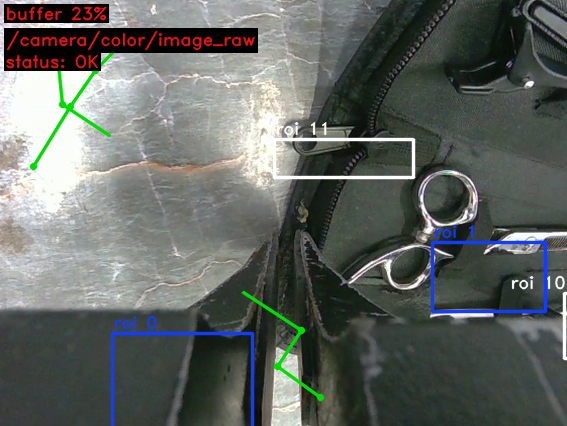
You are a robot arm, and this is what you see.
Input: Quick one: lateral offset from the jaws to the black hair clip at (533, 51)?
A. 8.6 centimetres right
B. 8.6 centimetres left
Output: A
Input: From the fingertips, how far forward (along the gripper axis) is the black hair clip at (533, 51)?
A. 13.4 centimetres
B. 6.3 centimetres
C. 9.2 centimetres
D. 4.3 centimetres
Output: D
